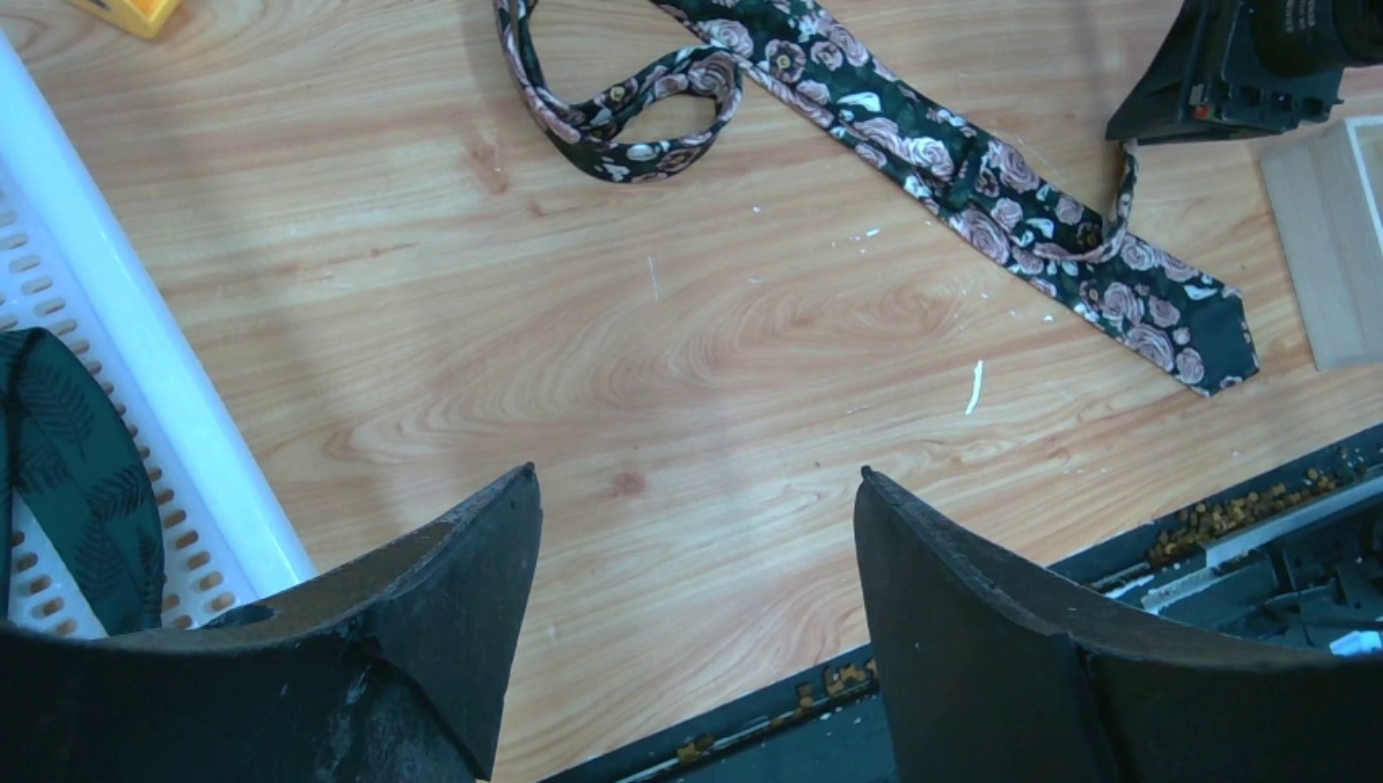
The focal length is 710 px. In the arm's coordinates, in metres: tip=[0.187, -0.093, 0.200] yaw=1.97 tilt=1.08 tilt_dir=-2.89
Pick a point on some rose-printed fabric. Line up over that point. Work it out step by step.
Rose-printed fabric: at (1145, 297)
Going straight down, the gripper lands at: (586, 498)
Gap right in the image ~ 0.346 m
Gap up in the image ~ 0.132 m
Image right, in the arm's axes = (cos(yaw), sin(yaw)) = (cos(1.97), sin(1.97)) = (-0.389, 0.921)
Image up, in the arm's axes = (-sin(yaw), cos(yaw)) = (-0.921, -0.389)
Move = gap right * image right + gap up * image up = 0.346 * (-0.389, 0.921) + 0.132 * (-0.921, -0.389) = (-0.256, 0.267) m
New position = tip + move = (0.187, -0.093) + (-0.256, 0.267) = (-0.069, 0.174) m
Distance to move = sqrt((-0.256)**2 + 0.267**2) = 0.370 m
Already lined up (within 0.02 m)? 0.370 >= 0.02, so no
